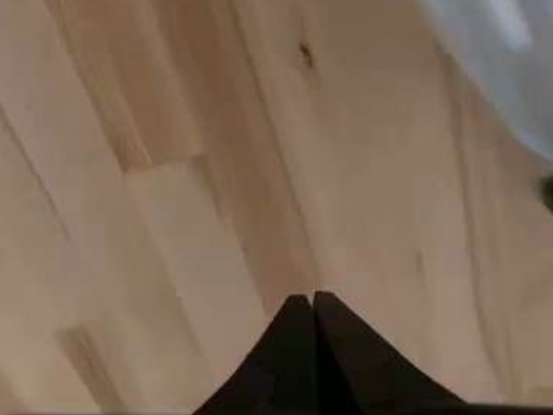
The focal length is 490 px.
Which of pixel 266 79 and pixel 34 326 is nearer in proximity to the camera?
pixel 266 79

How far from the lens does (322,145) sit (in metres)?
0.237

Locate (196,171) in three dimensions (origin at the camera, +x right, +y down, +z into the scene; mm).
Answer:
(-40, -18, 246)

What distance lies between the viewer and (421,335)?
277 mm

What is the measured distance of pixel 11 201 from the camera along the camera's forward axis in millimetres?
260

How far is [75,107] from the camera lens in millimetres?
237

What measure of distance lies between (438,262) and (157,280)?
152 mm

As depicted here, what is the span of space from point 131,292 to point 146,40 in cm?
13.9

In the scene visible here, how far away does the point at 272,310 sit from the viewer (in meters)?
0.277

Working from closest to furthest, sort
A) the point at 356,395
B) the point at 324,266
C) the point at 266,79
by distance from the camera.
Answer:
the point at 356,395 → the point at 266,79 → the point at 324,266

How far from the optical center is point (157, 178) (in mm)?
249

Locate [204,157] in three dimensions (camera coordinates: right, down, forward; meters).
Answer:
(-0.036, -0.024, 0.243)

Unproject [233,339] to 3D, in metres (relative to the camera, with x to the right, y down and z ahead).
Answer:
(-0.026, 0.078, 0.287)

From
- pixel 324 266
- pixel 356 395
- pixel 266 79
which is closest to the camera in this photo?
pixel 356 395

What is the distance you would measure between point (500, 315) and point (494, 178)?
0.080m

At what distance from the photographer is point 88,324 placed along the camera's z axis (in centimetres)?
29.1

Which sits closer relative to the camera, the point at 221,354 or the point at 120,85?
the point at 120,85

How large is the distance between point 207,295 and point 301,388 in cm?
21.8

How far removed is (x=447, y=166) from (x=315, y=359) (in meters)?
0.184

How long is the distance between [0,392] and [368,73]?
1.018 feet

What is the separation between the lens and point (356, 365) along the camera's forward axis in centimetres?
7.1

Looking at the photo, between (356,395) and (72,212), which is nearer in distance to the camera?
(356,395)

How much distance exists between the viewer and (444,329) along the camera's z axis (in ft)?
0.902
